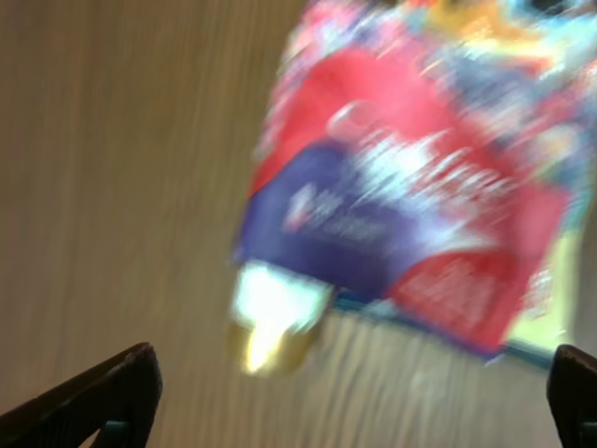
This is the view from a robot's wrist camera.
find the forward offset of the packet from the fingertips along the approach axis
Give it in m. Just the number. 0.092
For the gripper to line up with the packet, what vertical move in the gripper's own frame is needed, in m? 0.014 up
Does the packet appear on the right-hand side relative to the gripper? yes
